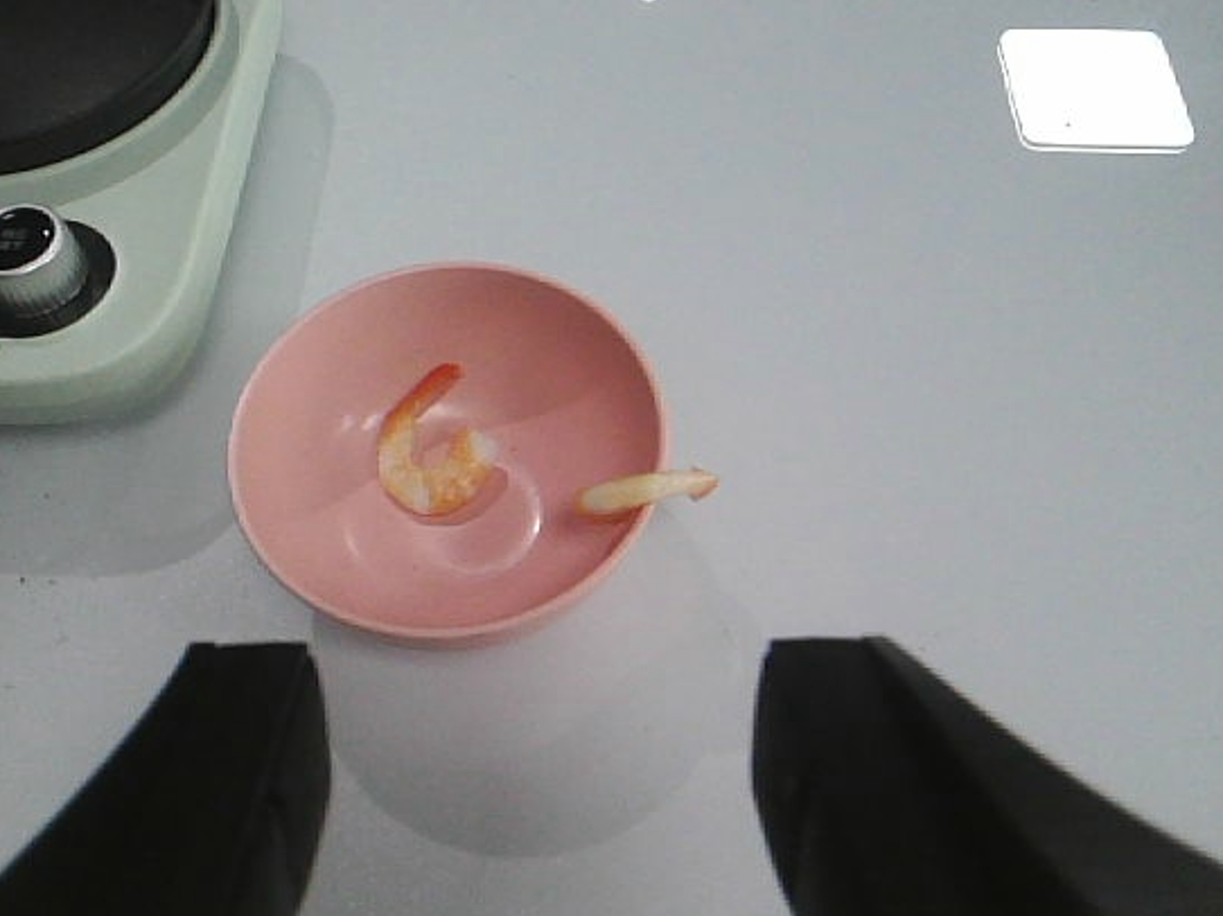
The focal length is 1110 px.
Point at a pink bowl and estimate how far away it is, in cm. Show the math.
Location: (558, 384)
Edges: (392, 634), (499, 268)
Span in pixels = √((499 − 392)² + (634 − 268)²) = 381 px
True span ≈ 12.6 cm
Distance from the camera = focal length × true span / span in pixels = 1110 × 12.6 / 381 = 36.7 cm
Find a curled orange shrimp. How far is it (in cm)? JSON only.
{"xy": [427, 490], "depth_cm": 38.6}
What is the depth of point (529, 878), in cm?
33.0
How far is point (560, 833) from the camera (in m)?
0.337
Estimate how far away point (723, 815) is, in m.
0.337
